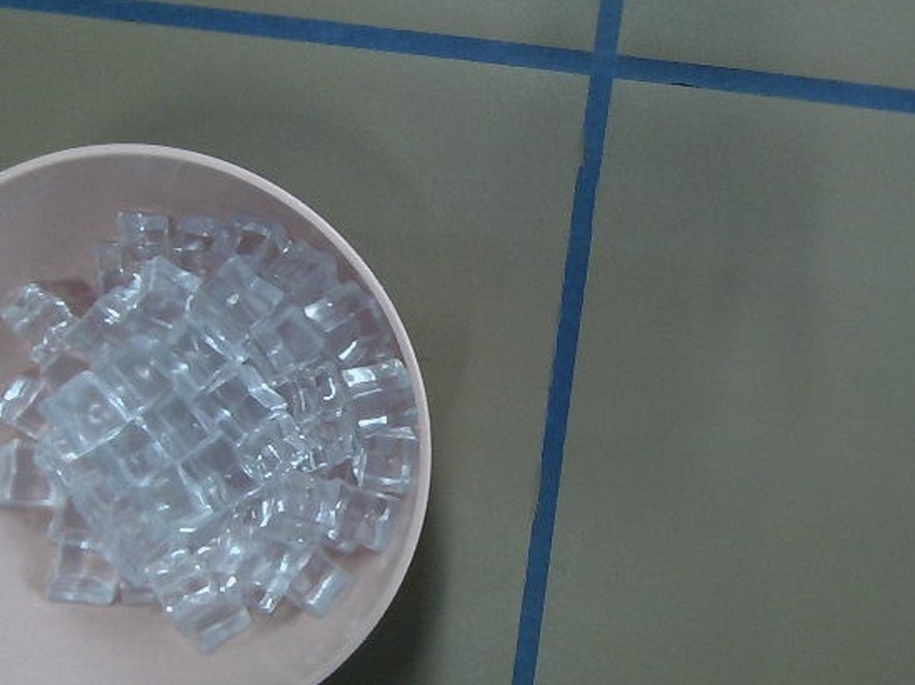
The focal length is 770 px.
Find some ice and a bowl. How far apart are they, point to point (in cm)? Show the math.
Ice: at (84, 577), depth ≈ 31.4 cm
Bowl: at (102, 672), depth ≈ 29.5 cm
Gap across the image ≈ 3.6 cm
Depth gap = 31.4 − 29.5 = 1.9 cm
Total distance = √(gap across the image² + depth gap²) = √(3.6² + 1.9²) = 4.1 cm
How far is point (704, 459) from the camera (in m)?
0.352
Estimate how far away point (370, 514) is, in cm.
30.7
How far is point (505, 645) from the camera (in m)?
0.359
